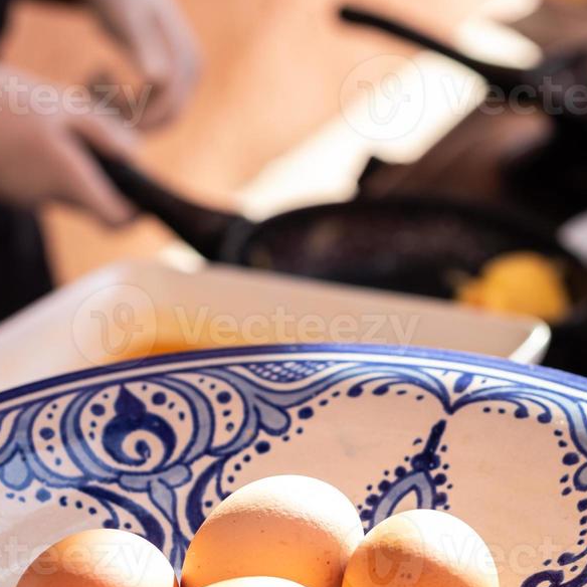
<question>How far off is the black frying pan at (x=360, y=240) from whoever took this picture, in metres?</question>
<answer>1.31 m.</answer>
